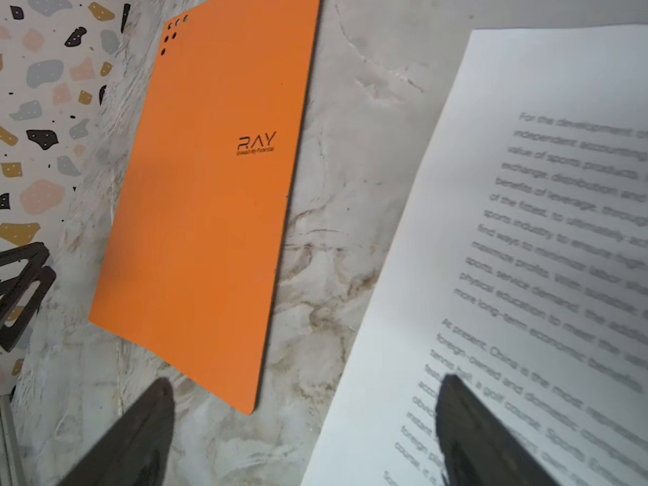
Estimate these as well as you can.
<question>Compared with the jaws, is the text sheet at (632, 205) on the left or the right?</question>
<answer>Pretty sure it's right.</answer>
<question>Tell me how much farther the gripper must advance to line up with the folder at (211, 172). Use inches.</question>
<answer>About 8 in along the axis.</answer>
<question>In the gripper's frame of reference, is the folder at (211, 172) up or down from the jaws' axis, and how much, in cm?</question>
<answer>You'd move 3 cm down.</answer>
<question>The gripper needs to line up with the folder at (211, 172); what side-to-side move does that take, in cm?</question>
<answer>It's 7 cm to the left.</answer>
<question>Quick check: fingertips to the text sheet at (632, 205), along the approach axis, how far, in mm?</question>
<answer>Around 37 mm to go.</answer>
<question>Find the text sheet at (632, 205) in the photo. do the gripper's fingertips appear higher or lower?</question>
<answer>In the photo, the gripper's fingertips appear lower than the text sheet at (632, 205).</answer>
